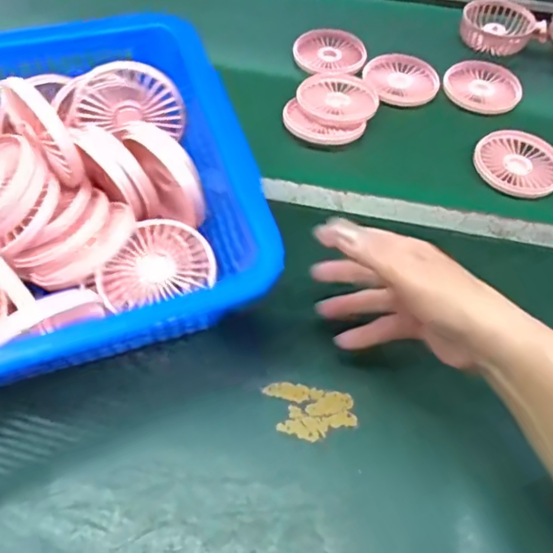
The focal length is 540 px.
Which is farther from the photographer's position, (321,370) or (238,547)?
(321,370)

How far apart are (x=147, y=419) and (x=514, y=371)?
24.9cm

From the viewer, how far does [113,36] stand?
1.499 ft

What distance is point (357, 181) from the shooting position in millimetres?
594

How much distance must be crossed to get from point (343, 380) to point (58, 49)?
360 mm

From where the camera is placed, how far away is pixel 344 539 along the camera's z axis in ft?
1.155

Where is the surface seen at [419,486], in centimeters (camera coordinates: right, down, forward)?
(9.7, 14.2, 36.7)

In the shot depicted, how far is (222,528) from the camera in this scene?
351 mm

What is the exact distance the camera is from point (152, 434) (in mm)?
386

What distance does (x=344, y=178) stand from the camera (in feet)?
1.940

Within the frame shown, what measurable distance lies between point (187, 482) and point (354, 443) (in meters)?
0.119

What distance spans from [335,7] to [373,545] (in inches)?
26.57

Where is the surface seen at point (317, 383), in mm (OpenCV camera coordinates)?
(31, 81, 410)

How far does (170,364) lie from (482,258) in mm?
283

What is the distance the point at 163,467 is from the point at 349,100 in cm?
42.1

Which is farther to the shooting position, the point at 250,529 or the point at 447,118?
the point at 447,118

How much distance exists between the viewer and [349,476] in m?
0.374

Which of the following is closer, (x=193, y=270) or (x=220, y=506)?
(x=220, y=506)

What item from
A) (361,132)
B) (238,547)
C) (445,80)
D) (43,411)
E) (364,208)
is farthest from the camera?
(445,80)

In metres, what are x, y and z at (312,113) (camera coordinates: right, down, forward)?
(0.038, -0.175, 0.580)

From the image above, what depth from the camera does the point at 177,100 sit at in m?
0.449

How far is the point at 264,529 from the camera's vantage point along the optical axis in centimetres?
35.2

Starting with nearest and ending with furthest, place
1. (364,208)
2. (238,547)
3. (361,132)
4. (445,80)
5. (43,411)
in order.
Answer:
1. (238,547)
2. (43,411)
3. (364,208)
4. (361,132)
5. (445,80)
